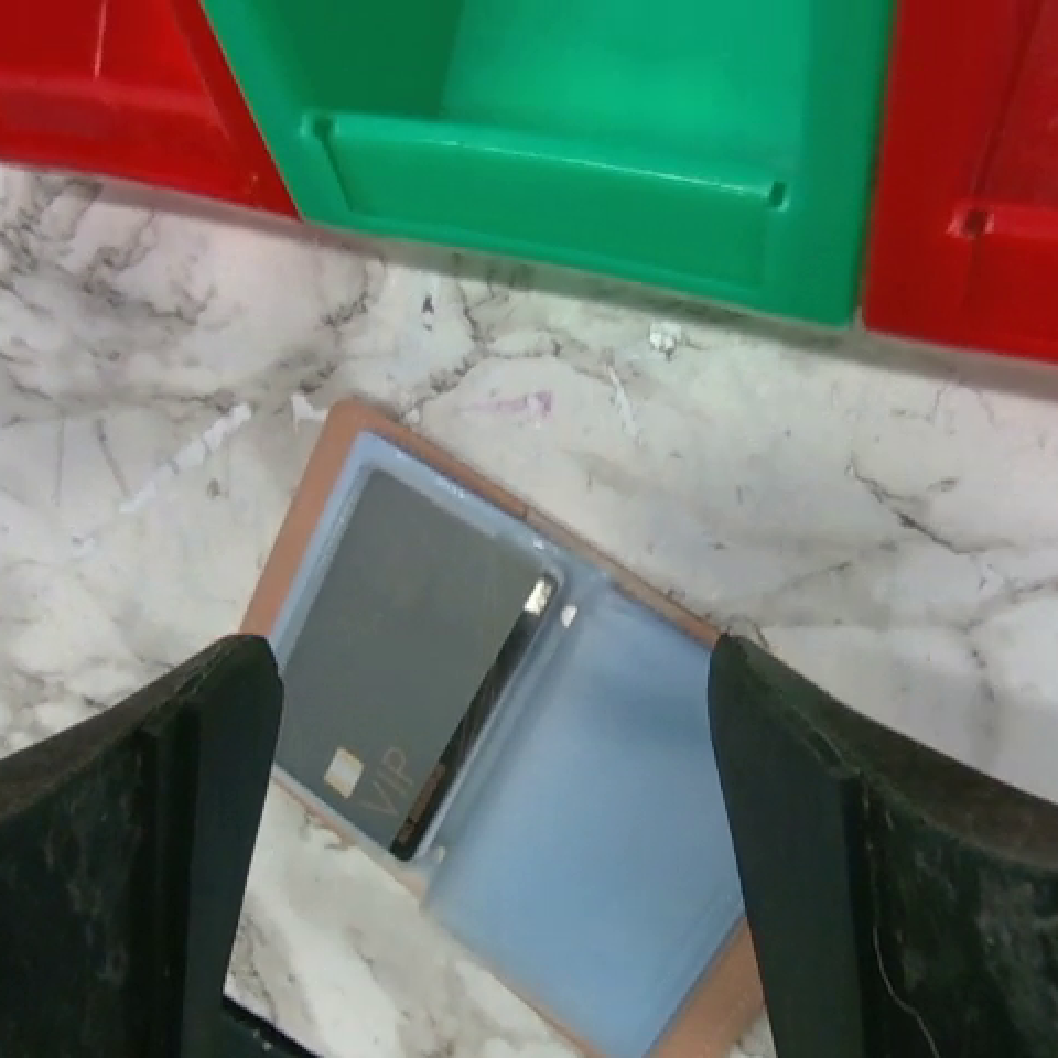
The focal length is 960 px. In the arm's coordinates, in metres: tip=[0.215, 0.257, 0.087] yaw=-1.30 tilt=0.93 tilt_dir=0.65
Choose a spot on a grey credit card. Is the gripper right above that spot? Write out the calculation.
Grey credit card: at (430, 596)
Spot straight below the gripper: (647, 609)
Gap right in the image ~ -0.050 m
Gap up in the image ~ 0.002 m
Image right, in the arm's axes = (cos(yaw), sin(yaw)) = (cos(-1.30), sin(-1.30)) = (0.267, -0.964)
Image up, in the arm's axes = (-sin(yaw), cos(yaw)) = (0.964, 0.267)
Move = gap right * image right + gap up * image up = -0.050 * (0.267, -0.964) + 0.002 * (0.964, 0.267) = (-0.011, 0.049) m
New position = tip + move = (0.215, 0.257) + (-0.011, 0.049) = (0.204, 0.306) m
Distance to move = sqrt((-0.011)**2 + 0.049**2) = 0.050 m
Lined up (within 0.02 m)? 0.050 >= 0.02, so no
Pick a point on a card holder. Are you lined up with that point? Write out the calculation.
Card holder: at (494, 739)
Spot straight below the gripper: (647, 609)
Gap right in the image ~ -0.036 m
Gap up in the image ~ -0.032 m
Image right, in the arm's axes = (cos(yaw), sin(yaw)) = (cos(-1.30), sin(-1.30)) = (0.267, -0.964)
Image up, in the arm's axes = (-sin(yaw), cos(yaw)) = (0.964, 0.267)
Move = gap right * image right + gap up * image up = -0.036 * (0.267, -0.964) + (-0.032) * (0.964, 0.267) = (-0.040, 0.026) m
New position = tip + move = (0.215, 0.257) + (-0.040, 0.026) = (0.175, 0.283) m
Distance to move = sqrt((-0.040)**2 + 0.026**2) = 0.048 m
Lined up (within 0.02 m)? 0.048 >= 0.02, so no
